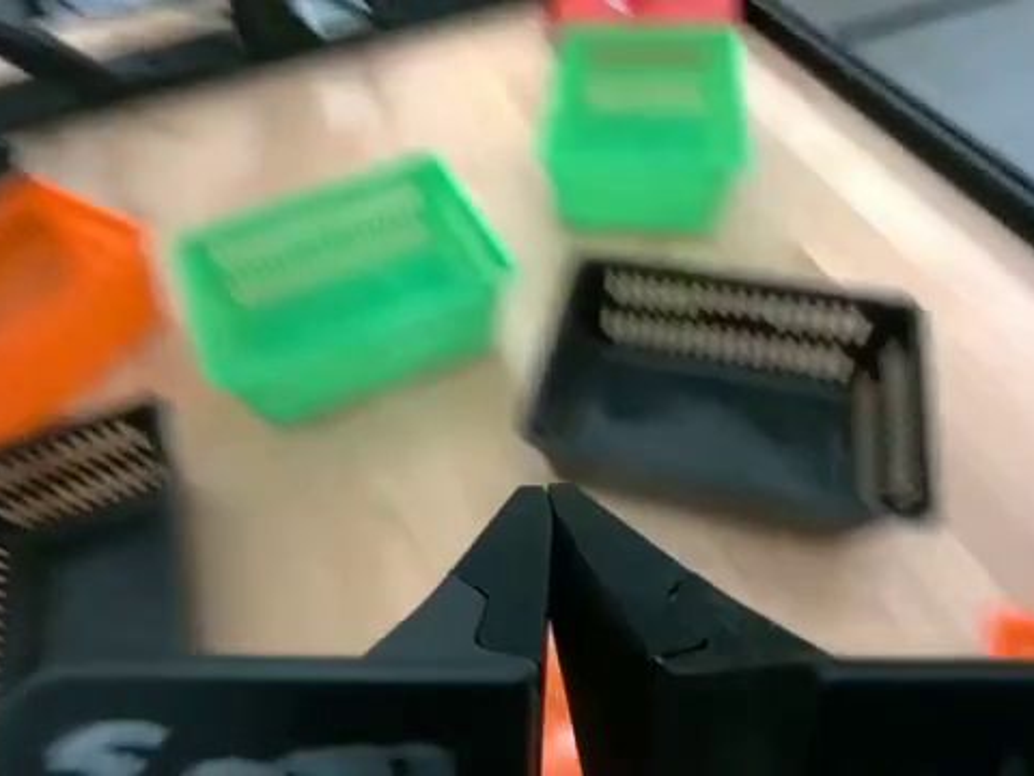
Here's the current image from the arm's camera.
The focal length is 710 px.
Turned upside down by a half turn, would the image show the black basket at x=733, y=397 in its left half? yes
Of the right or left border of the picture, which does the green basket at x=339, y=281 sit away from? right
